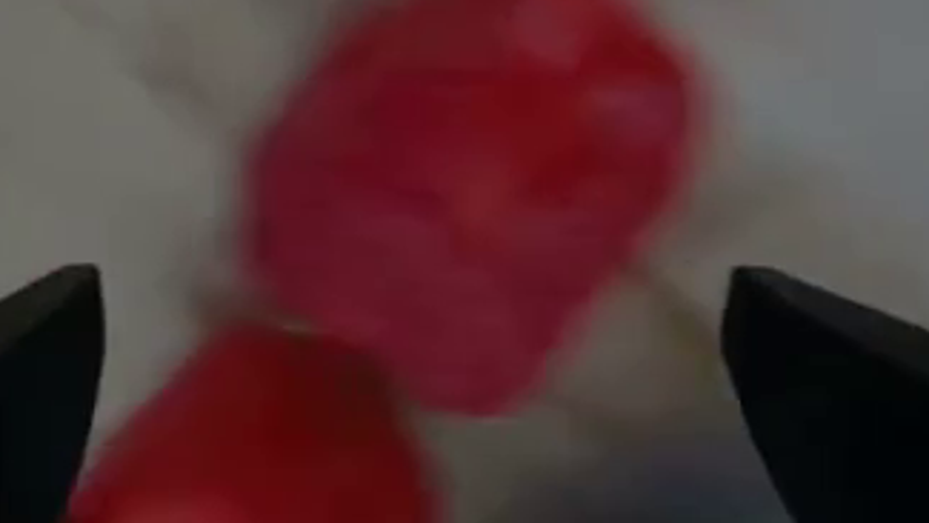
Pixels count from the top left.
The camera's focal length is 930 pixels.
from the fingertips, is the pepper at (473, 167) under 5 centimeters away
yes
